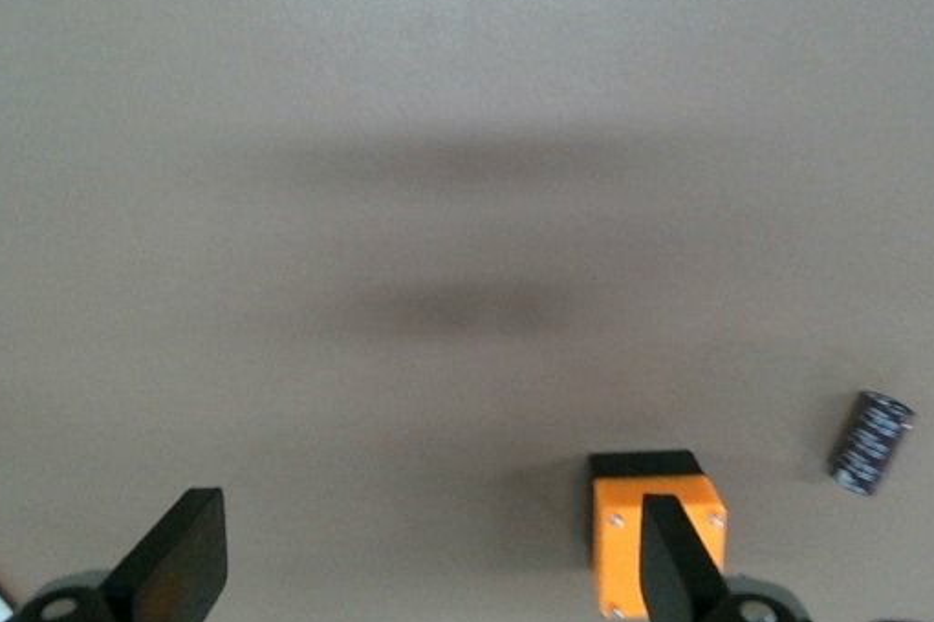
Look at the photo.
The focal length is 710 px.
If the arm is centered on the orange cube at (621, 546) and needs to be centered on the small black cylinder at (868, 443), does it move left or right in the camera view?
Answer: right
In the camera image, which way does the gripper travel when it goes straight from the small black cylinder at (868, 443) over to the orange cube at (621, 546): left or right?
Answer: left
